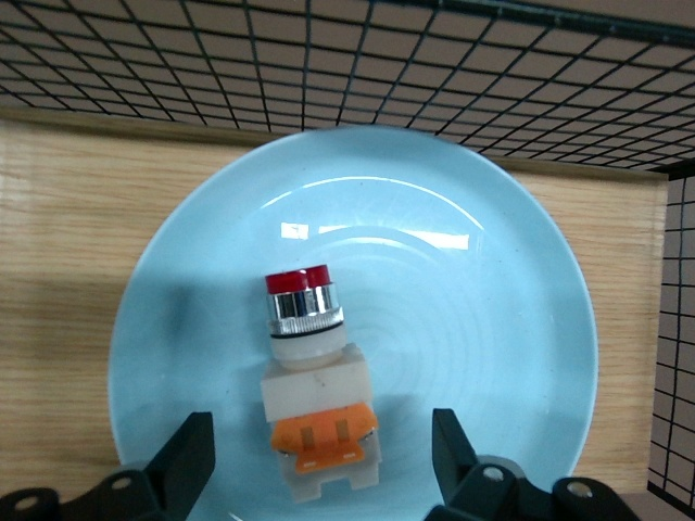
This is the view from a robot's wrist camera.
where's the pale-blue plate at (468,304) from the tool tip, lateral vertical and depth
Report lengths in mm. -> right 60 / up 44 / forward 18
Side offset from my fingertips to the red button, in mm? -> left 2
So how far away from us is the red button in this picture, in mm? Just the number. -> 146
